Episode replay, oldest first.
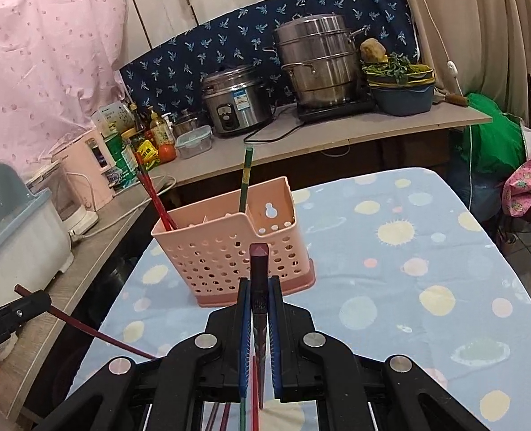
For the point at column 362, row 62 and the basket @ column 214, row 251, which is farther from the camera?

the point at column 362, row 62

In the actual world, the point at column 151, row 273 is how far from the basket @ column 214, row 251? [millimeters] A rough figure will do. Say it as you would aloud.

two hundred sixty millimetres

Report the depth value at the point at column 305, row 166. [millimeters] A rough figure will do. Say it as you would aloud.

eight hundred seventy-five millimetres

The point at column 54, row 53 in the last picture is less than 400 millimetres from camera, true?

no

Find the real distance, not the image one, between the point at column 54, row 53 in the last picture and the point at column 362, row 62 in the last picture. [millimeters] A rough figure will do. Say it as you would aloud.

one thousand two hundred sixty-two millimetres

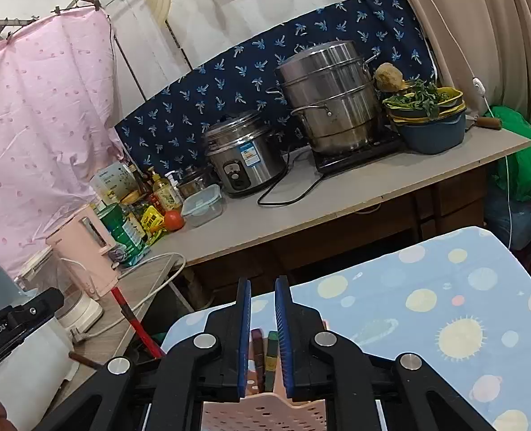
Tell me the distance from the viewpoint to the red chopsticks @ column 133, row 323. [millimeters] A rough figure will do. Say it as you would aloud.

two hundred fifty-two millimetres

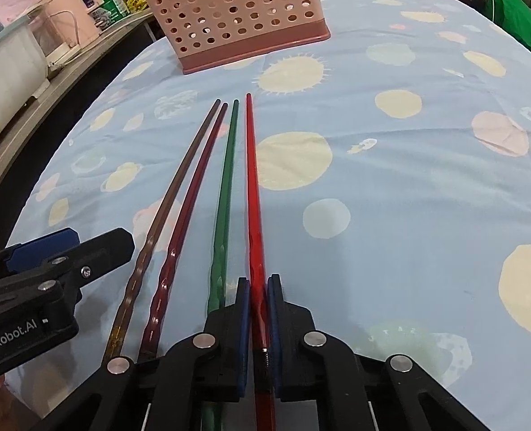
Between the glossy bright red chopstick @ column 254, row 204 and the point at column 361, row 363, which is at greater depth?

the glossy bright red chopstick @ column 254, row 204

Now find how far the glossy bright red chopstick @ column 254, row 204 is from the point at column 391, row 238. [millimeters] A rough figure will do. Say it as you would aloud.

seventy-seven millimetres

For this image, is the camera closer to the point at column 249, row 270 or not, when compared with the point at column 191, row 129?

yes

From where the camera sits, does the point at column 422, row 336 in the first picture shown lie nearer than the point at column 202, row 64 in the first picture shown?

yes

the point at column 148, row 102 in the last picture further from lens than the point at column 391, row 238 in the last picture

yes

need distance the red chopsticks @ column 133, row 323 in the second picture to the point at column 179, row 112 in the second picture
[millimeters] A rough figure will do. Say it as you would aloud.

one thousand seventy-two millimetres

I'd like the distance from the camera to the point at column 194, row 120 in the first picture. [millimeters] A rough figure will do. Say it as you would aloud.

one thousand one hundred seventy-eight millimetres

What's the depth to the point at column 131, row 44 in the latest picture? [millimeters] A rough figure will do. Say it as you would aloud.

six hundred eight millimetres

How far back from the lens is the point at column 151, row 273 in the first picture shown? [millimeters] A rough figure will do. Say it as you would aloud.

five hundred twenty-nine millimetres

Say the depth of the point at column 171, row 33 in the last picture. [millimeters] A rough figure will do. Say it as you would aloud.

two hundred fifty-nine millimetres

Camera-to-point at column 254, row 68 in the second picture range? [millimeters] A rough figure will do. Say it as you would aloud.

one thousand six millimetres

